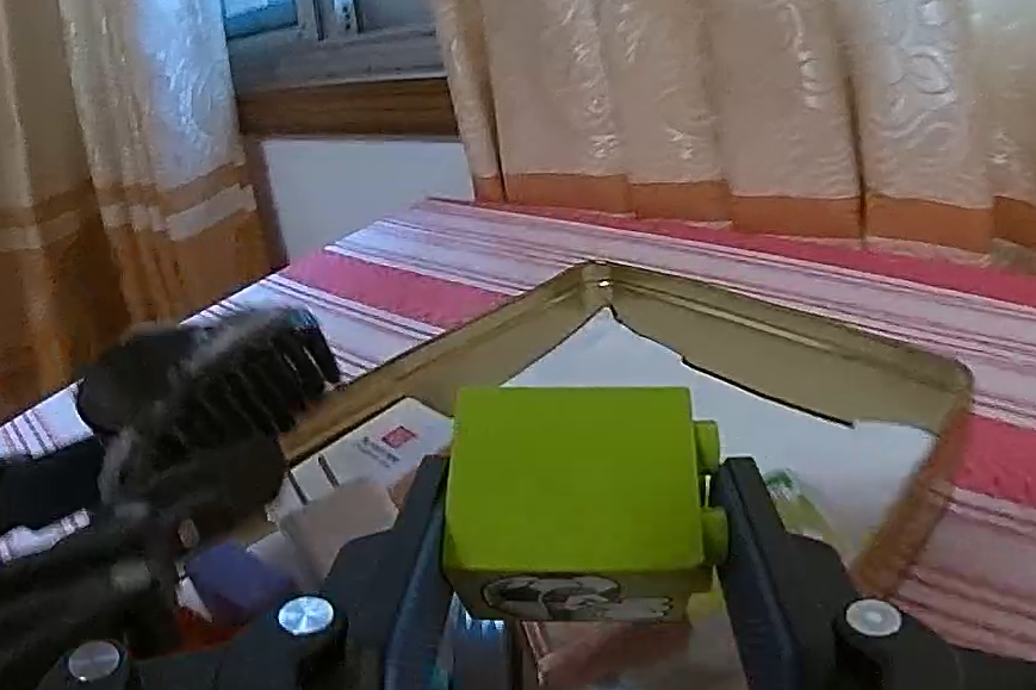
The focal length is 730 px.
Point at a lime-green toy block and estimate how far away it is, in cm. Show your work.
Location: (577, 490)
Opposite edges: (445, 504), (702, 504)
Apparent size = 702 − 445 = 257 px
True size ≈ 3.8 cm
Depth = focal length × true size ÷ apparent size = 730 × 3.8 ÷ 257 = 10.8 cm
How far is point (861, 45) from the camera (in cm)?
40.0
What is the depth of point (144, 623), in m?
0.088
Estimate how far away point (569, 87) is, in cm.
53.1
